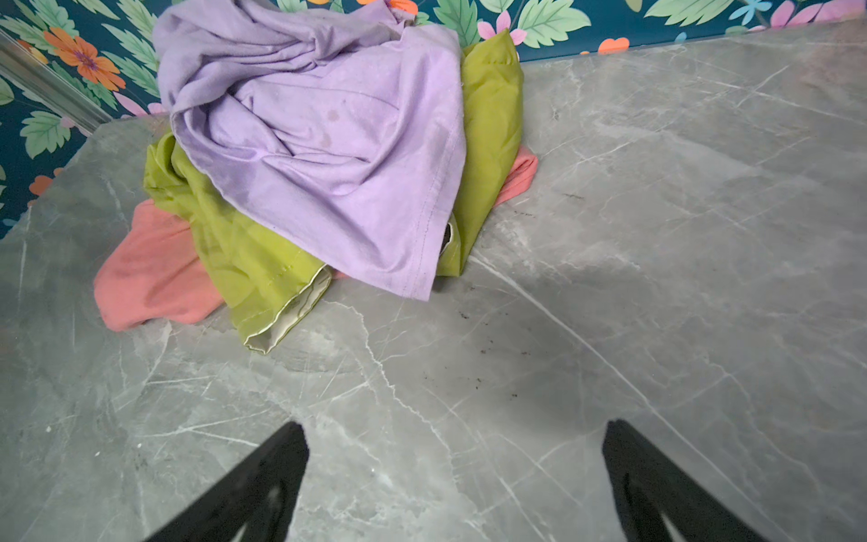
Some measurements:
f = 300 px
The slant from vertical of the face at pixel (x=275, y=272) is 68°.
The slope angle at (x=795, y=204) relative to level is 0°.
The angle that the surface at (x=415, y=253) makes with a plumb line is 47°.
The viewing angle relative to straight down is 31°.
